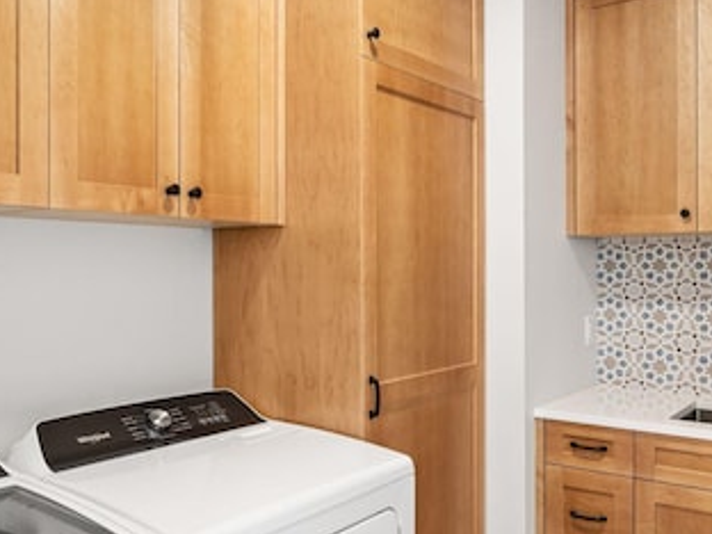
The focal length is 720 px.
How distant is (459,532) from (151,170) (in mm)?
1442

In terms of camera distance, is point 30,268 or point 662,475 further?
point 662,475

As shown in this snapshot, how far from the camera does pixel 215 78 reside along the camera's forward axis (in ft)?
6.14

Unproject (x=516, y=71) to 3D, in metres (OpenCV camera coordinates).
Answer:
(0.53, -0.63, 2.35)

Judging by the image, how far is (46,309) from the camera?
6.01 ft

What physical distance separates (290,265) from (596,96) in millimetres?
1347

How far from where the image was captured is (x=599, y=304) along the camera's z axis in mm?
2882

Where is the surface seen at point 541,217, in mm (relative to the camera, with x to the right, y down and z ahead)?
(634, -164, 2431)

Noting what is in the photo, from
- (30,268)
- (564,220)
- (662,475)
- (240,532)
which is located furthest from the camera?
(564,220)

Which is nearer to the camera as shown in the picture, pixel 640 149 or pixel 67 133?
pixel 67 133

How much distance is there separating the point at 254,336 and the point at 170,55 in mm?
801

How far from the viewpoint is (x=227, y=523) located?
1263 mm

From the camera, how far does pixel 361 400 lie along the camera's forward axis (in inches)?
73.7

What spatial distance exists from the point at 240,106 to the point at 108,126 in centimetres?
40

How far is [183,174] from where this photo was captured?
178 cm

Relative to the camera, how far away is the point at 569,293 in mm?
2635

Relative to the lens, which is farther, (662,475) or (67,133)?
(662,475)

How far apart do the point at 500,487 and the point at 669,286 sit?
3.44 ft

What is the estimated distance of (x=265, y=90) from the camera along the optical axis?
2.00m

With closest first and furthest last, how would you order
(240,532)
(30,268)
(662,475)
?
(240,532) < (30,268) < (662,475)

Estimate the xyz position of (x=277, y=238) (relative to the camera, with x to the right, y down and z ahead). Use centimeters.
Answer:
(-22, -8, 206)

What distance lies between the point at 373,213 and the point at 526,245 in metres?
0.65

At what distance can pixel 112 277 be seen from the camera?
197cm
